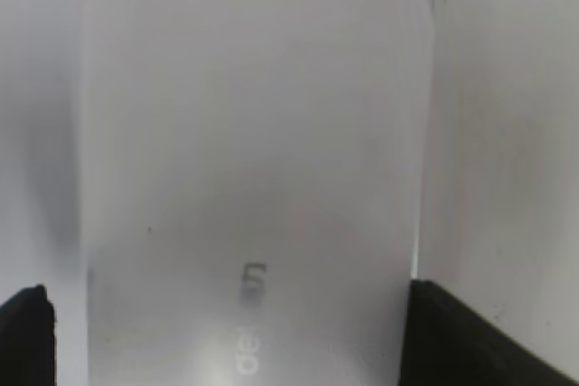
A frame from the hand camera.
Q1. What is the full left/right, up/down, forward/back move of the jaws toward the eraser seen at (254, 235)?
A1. Right 0.5 centimeters, up 2.0 centimeters and forward 0.0 centimeters

